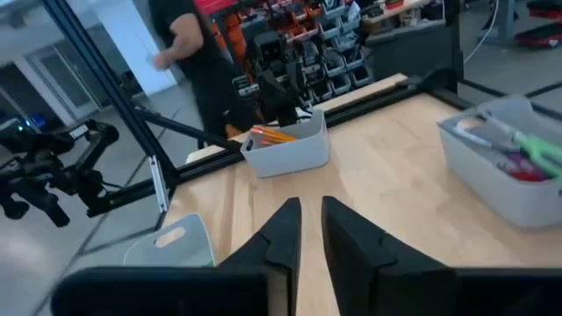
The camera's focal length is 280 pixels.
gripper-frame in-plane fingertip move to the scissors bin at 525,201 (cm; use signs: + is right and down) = 27, 10
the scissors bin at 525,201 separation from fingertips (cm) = 35
